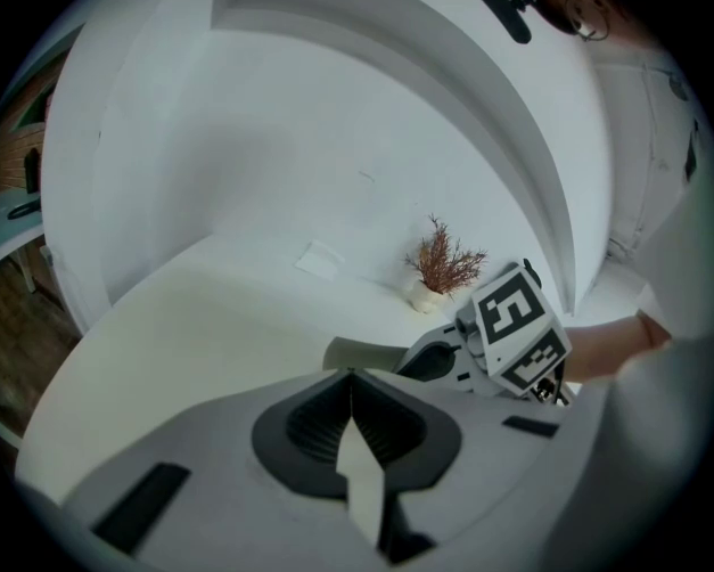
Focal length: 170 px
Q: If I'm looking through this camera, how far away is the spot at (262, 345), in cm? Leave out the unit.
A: 20.1
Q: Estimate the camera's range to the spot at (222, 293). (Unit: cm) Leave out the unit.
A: 23.6
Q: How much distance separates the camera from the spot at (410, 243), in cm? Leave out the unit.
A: 53.0
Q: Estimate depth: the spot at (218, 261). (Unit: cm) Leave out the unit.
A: 29.3
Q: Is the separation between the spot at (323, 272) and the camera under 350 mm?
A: no
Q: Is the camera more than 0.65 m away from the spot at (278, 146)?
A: no
